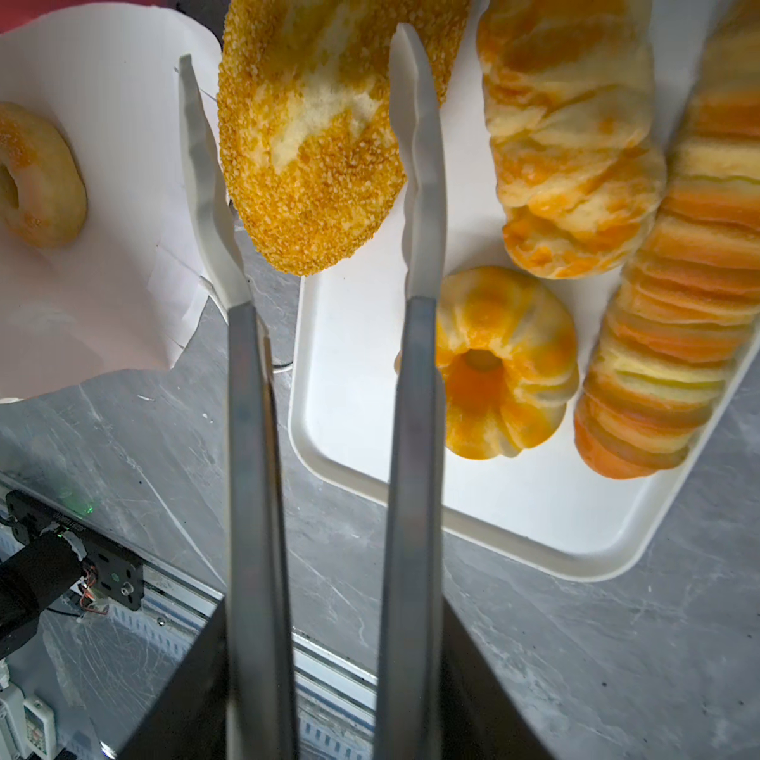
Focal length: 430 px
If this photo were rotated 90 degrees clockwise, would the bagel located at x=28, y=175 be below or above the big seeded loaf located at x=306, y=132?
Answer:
above
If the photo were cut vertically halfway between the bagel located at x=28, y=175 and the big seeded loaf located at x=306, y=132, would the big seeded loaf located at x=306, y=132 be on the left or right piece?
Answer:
right
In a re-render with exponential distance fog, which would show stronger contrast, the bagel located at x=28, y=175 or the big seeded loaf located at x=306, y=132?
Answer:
the big seeded loaf
